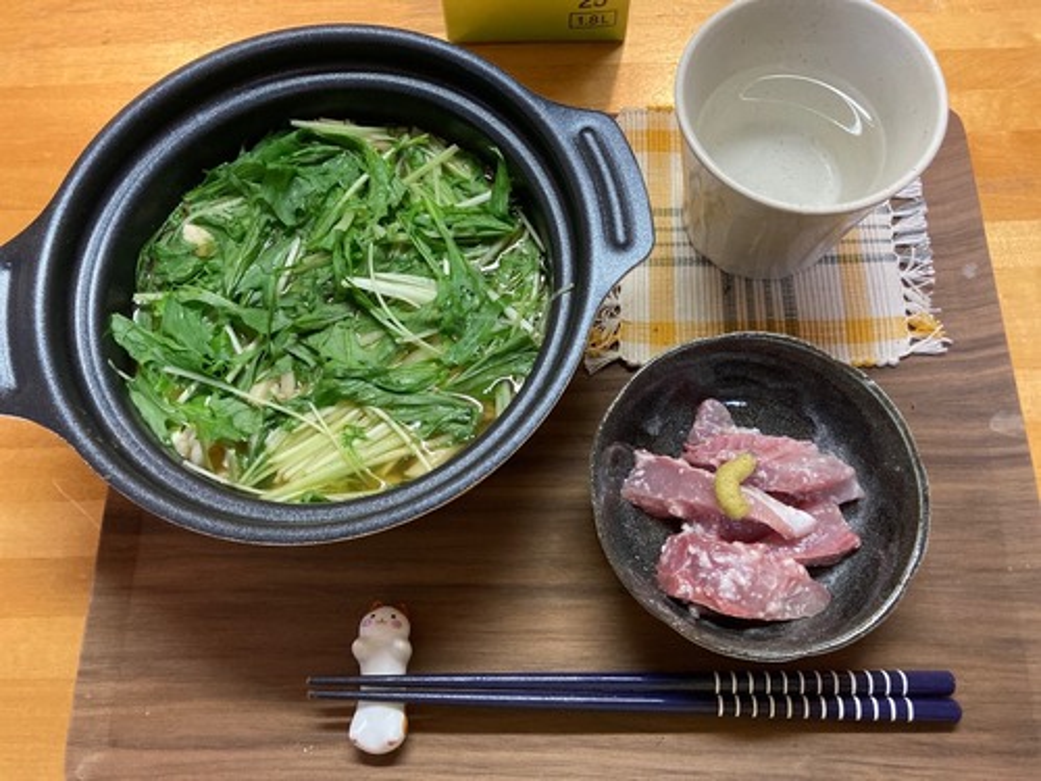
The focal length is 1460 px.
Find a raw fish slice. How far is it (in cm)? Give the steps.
Position in the image: (700, 496)
Endpoints: (627, 477), (813, 527)
Apparent span = √((813 − 627)² + (527 − 477)²) = 193 px
Physical span ≈ 6.4 cm
Distance = focal length × physical span / apparent span = 1460 × 6.4 / 193 = 48.4 cm
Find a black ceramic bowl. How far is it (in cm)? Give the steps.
Position in the image: (771, 409)
Endpoints: (629, 384), (908, 580)
Apparent span = √((908 − 629)² + (580 − 384)²) = 341 px
Physical span ≈ 11.6 cm
Distance = focal length × physical span / apparent span = 1460 × 11.6 / 341 = 49.7 cm
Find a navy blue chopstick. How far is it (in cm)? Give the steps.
Position in the image: (683, 690)
Endpoints: (309, 684), (958, 709)
Apparent span = √((958 − 309)² + (709 − 684)²) = 649 px
Physical span ≈ 21.4 cm
Distance = focal length × physical span / apparent span = 1460 × 21.4 / 649 = 48.1 cm
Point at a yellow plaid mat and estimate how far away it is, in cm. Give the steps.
Position in the image: (798, 305)
Endpoints: (631, 271), (931, 305)
Apparent span = √((931 − 631)² + (305 − 271)²) = 302 px
Physical span ≈ 11.1 cm
Distance = focal length × physical span / apparent span = 1460 × 11.1 / 302 = 53.7 cm
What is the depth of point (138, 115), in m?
0.489
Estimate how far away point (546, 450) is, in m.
0.517
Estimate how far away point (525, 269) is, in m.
0.511
